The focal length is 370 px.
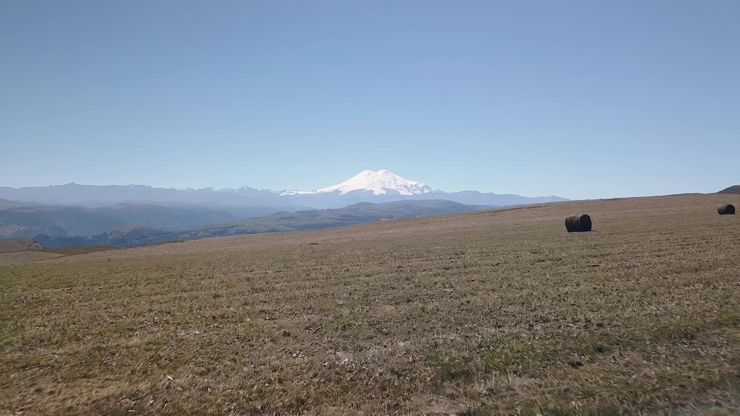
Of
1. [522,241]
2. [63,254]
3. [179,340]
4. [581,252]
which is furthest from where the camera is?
[63,254]

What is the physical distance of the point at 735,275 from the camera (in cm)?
1518

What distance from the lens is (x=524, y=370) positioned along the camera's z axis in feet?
27.0

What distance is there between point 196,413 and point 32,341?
8130mm

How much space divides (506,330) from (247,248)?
40.0m

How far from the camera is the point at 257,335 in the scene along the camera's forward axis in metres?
11.1

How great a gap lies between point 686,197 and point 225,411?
306ft

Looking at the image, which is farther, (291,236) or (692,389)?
(291,236)

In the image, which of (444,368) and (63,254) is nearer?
(444,368)

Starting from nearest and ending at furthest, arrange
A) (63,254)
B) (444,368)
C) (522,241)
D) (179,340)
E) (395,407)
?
(395,407)
(444,368)
(179,340)
(522,241)
(63,254)

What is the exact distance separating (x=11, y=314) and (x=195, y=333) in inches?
345

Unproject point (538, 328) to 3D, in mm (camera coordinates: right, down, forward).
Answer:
(4878, 3489, 10672)

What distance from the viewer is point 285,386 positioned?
25.7ft

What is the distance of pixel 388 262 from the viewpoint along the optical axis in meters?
24.6

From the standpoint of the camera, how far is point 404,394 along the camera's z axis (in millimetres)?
7457

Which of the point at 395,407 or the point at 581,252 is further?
the point at 581,252

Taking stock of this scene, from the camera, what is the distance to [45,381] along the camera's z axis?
27.5 feet

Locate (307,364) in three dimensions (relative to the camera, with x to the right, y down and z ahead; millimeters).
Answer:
(-1523, 3811, 8953)

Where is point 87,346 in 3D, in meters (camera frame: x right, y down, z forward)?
(-8.12, 3.98, 10.60)

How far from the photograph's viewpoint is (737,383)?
7.13 meters

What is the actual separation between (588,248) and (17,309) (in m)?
30.8

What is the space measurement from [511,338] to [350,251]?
2344cm

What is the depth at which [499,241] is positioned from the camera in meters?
32.3
